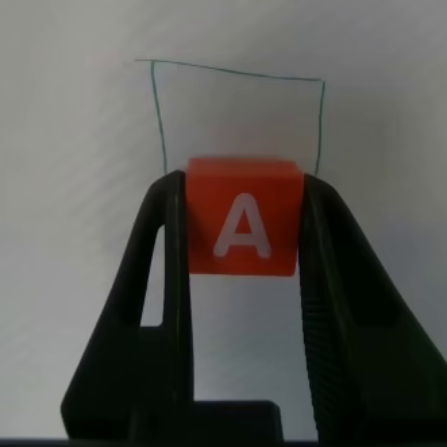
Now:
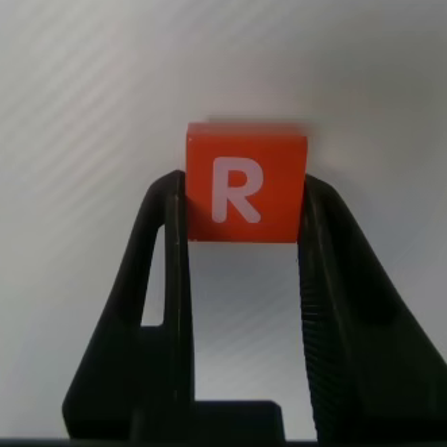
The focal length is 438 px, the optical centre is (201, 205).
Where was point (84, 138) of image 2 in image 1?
out of view
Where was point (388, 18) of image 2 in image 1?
out of view
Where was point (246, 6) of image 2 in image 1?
out of view
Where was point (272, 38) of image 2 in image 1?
out of view
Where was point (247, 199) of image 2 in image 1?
moved
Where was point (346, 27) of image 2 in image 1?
out of view
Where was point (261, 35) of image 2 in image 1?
out of view
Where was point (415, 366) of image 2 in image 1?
on the gripper
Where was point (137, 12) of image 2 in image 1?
out of view
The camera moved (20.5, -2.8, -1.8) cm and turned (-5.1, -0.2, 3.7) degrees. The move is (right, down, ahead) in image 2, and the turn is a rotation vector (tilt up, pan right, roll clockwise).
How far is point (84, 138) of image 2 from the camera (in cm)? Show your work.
Match in image 1: out of view, so can't triangulate
Depth: about 13.3 cm
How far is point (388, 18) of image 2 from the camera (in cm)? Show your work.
Match in image 1: out of view, so can't triangulate
Depth: about 11.9 cm
